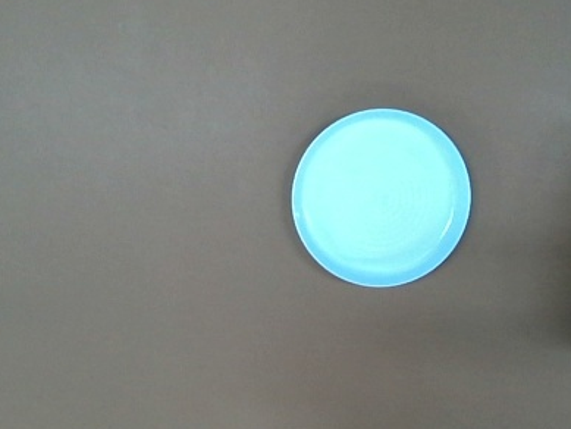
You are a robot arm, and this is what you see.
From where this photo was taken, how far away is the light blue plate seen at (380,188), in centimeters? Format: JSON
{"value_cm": 60.5}
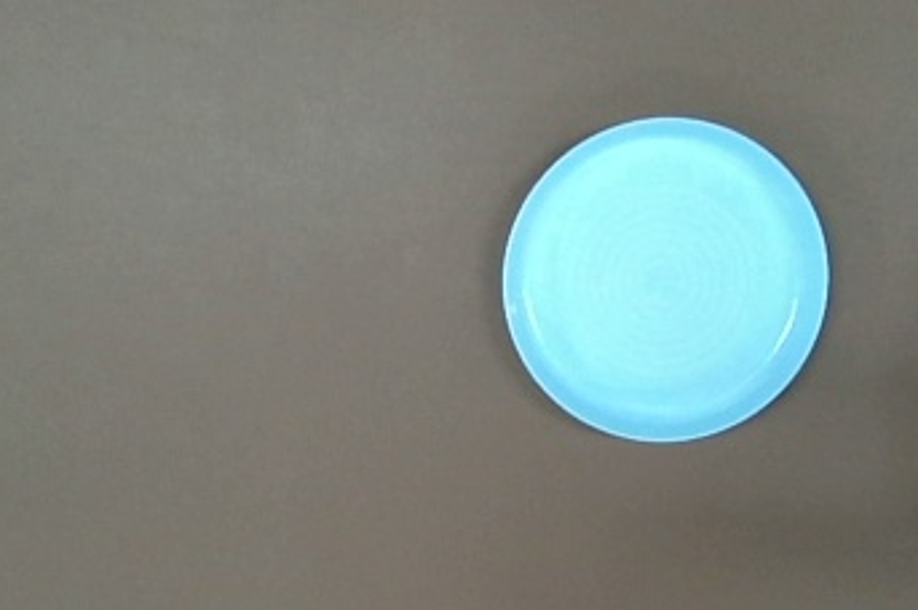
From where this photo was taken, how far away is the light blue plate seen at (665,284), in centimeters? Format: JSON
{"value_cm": 60.8}
